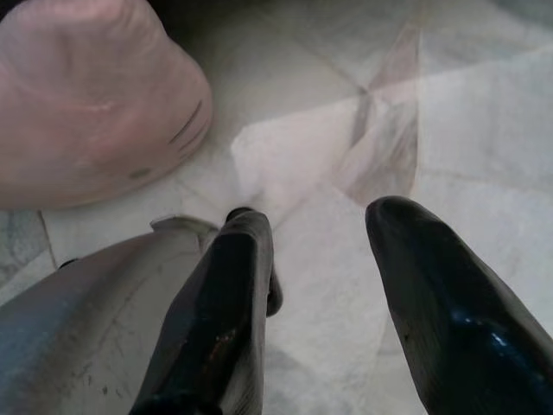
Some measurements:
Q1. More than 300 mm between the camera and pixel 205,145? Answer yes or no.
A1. yes

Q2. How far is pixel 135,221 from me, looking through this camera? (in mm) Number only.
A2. 641

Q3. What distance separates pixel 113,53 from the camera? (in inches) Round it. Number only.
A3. 13

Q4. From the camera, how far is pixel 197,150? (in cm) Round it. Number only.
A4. 63

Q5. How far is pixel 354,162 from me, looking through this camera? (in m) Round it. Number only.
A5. 0.61

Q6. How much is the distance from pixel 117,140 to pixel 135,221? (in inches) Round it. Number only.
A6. 10

